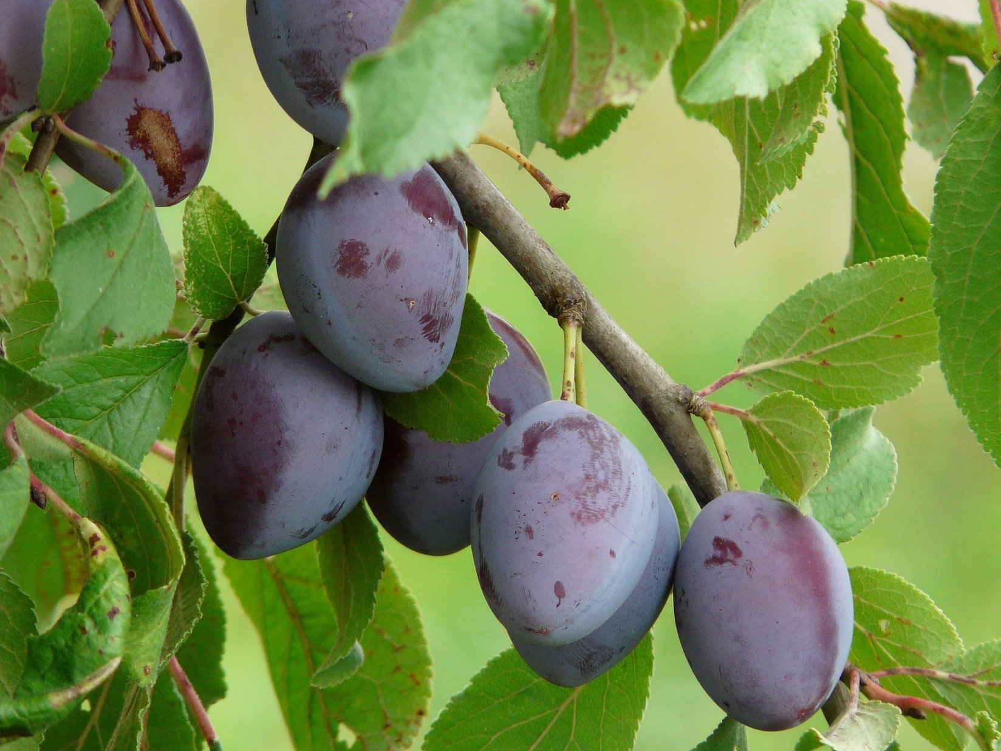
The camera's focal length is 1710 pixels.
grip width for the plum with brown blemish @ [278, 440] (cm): 3
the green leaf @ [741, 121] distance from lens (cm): 30
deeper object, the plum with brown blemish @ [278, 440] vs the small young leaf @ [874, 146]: small young leaf
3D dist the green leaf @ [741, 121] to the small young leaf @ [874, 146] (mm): 90
